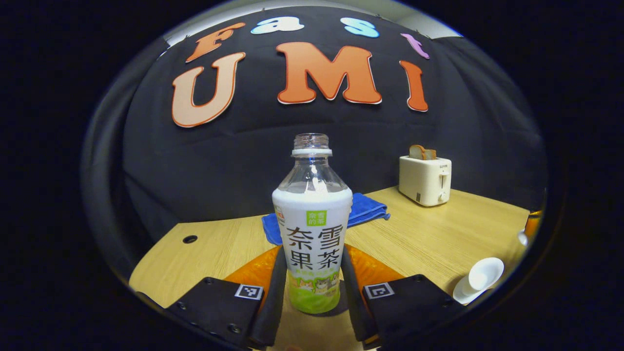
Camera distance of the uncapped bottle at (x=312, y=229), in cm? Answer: 9 cm
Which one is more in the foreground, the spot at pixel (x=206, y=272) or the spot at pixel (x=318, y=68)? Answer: The spot at pixel (x=206, y=272)
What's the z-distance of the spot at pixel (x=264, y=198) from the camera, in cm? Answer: 53 cm
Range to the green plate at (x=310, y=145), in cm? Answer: Not in view
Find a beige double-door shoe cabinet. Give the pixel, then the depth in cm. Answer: Not found
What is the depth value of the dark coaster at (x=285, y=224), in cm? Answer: Dark coaster not found
